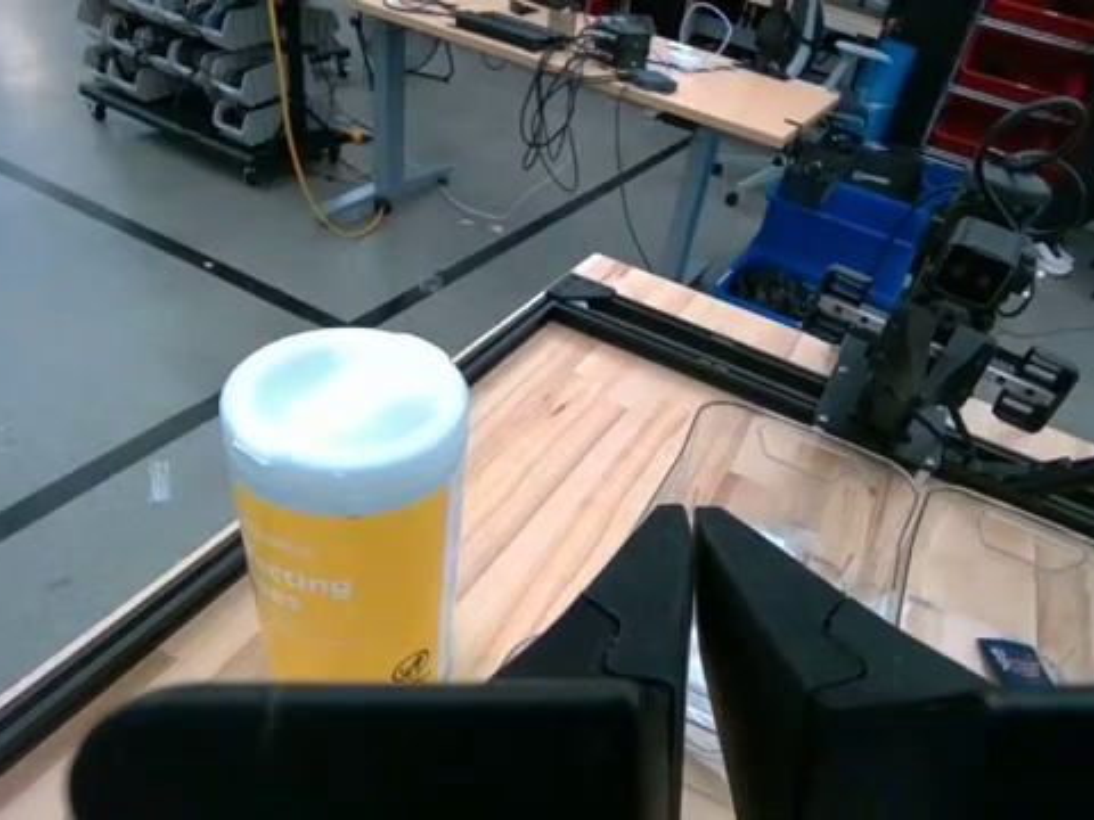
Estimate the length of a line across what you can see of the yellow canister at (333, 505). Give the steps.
Real size ≈ 9.4 cm
Edge pixels: (238, 505), (459, 505)
Apparent size = 459 - 238 = 221 px
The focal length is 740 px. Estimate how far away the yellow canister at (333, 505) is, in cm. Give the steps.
Distance from the camera = focal length * real size / apparent size = 740 * 9.4 / 221 = 31.5 cm
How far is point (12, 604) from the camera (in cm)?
132.5
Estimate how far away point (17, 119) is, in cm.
282.9
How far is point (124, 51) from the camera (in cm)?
271.5
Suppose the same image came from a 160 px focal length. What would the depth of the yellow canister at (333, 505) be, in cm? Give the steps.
Distance from the camera = focal length * real size / apparent size = 160 * 9.4 / 221 = 6.8 cm
